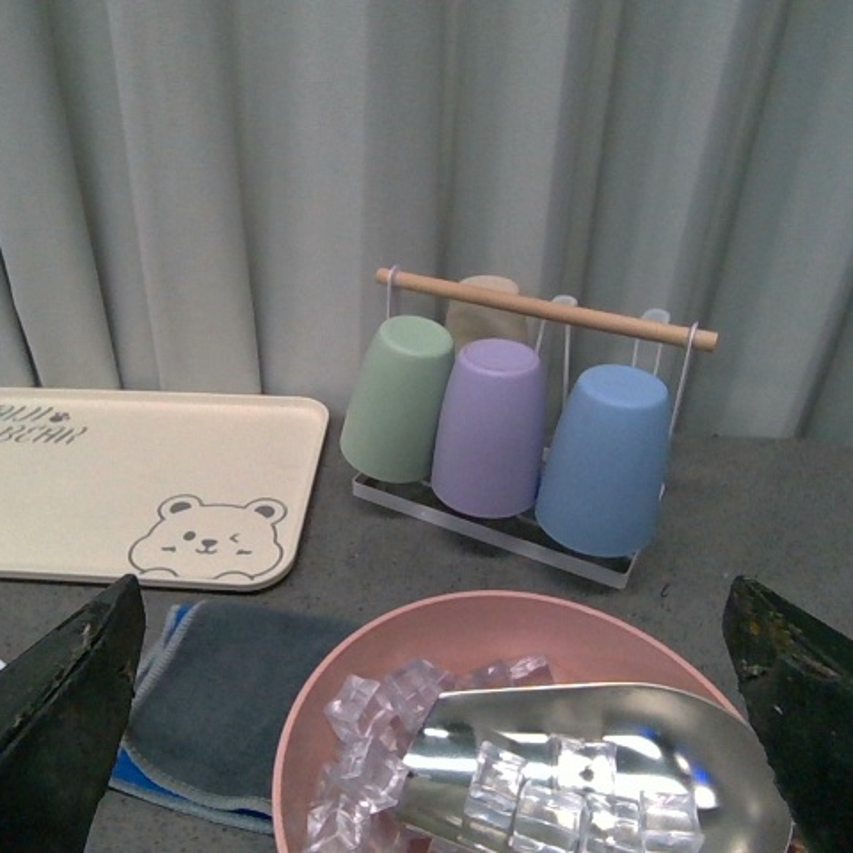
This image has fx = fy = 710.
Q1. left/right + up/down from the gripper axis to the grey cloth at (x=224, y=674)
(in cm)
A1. It's 9.0 centimetres left and 26.4 centimetres down.

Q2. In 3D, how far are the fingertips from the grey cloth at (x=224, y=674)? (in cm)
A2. It measures 35.3 centimetres.

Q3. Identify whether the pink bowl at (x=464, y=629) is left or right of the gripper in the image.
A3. Right for the pink bowl at (x=464, y=629).

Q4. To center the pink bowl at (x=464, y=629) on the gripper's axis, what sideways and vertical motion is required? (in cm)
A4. It's 4.4 centimetres right and 19.6 centimetres down in the gripper's frame.

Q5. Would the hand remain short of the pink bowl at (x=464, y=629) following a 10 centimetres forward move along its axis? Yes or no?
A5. Yes

